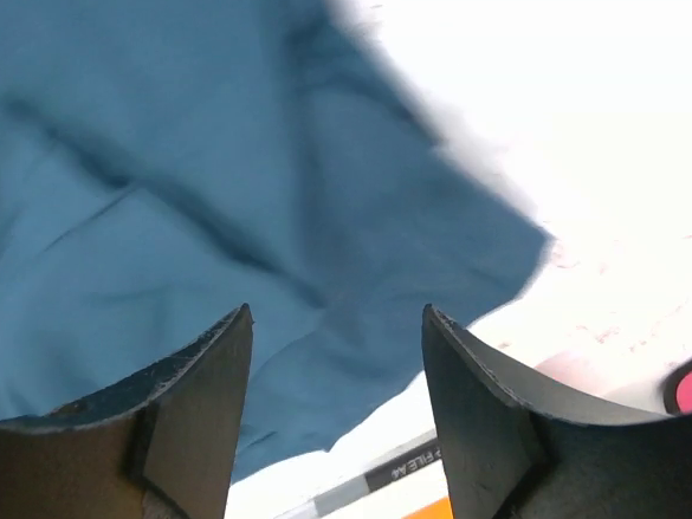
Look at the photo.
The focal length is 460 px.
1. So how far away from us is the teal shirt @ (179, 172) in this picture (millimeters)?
Approximately 211mm.
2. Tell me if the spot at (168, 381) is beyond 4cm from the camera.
Yes.
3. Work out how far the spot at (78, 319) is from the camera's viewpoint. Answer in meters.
Approximately 0.238m.
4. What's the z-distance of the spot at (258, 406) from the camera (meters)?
Approximately 0.277m.
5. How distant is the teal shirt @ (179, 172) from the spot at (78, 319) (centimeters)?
Approximately 9.9cm.
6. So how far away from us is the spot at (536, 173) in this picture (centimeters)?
Approximately 25.1cm.
